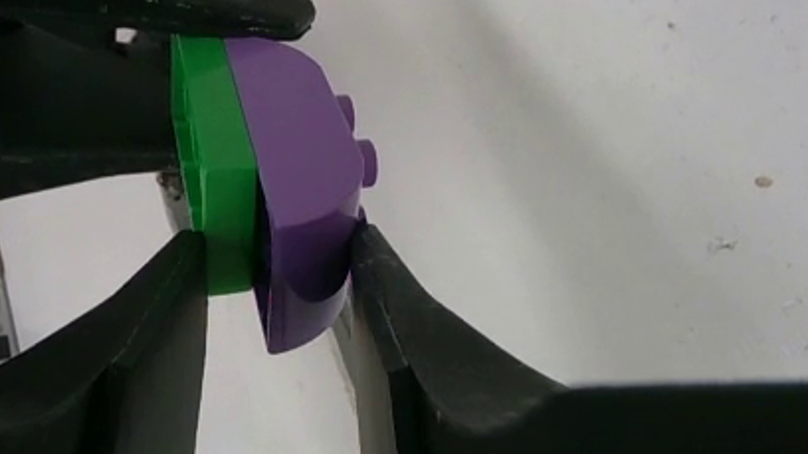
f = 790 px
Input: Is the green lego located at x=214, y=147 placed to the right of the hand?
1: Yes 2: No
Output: 2
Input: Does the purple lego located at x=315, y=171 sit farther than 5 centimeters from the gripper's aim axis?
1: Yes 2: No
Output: 2
